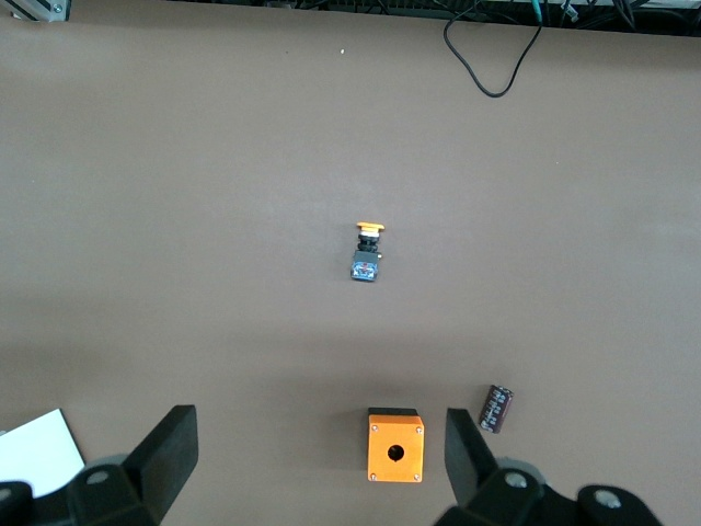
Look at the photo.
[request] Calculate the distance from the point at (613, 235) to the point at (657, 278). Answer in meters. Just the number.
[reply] 0.092
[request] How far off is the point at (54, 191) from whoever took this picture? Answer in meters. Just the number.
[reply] 0.614
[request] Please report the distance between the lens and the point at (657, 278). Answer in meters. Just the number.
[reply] 0.618
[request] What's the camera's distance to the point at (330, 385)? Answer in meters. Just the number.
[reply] 0.619
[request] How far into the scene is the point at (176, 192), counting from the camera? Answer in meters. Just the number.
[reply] 0.614
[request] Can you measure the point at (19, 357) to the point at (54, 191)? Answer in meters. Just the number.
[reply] 0.250
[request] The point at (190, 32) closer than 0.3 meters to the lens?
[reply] No
